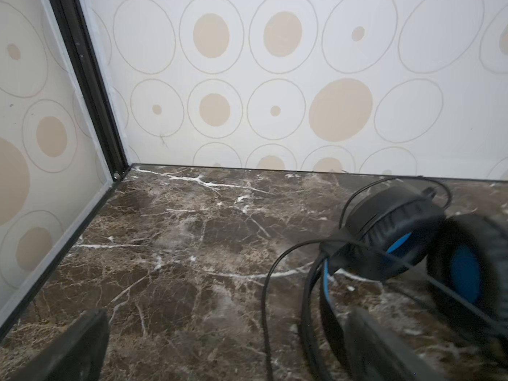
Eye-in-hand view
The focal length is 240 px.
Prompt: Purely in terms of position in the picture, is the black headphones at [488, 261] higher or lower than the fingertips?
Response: Higher.

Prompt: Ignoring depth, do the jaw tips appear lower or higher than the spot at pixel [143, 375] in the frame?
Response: Higher.

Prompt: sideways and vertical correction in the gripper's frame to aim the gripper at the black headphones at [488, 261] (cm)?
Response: Right 21.2 centimeters and down 5.1 centimeters.

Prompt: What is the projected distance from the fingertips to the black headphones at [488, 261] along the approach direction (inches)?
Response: About 3.3 inches.

